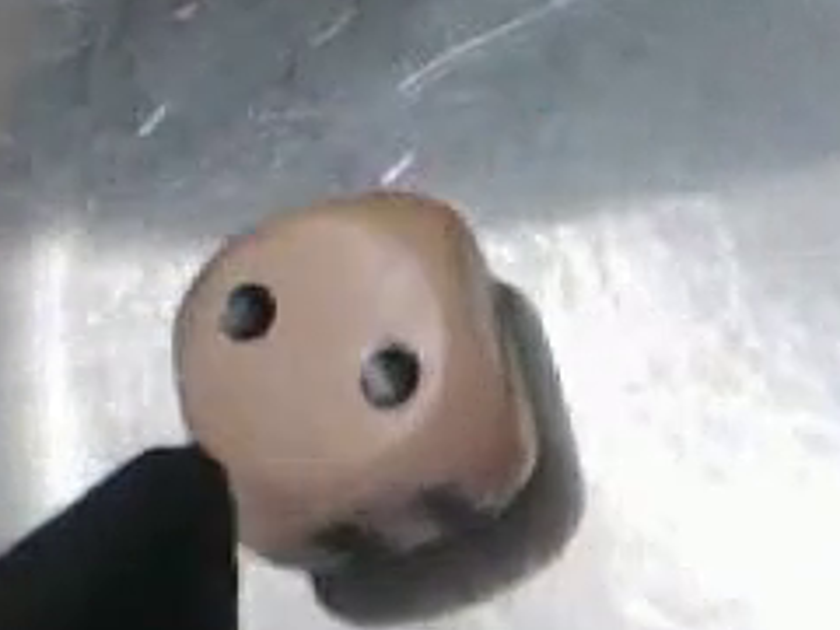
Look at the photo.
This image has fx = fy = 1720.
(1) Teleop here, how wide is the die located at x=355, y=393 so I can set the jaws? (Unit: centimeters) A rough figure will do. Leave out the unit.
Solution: 3
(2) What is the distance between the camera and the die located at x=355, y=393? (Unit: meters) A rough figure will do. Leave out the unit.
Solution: 0.15
